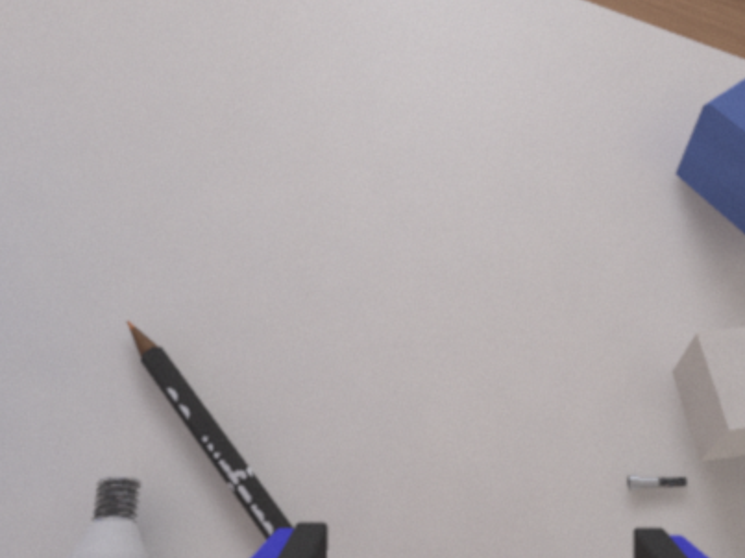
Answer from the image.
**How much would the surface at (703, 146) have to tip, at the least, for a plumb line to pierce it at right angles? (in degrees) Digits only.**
90

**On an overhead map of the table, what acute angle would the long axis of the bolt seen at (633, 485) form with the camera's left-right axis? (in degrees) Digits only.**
2

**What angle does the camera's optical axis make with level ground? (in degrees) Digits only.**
60

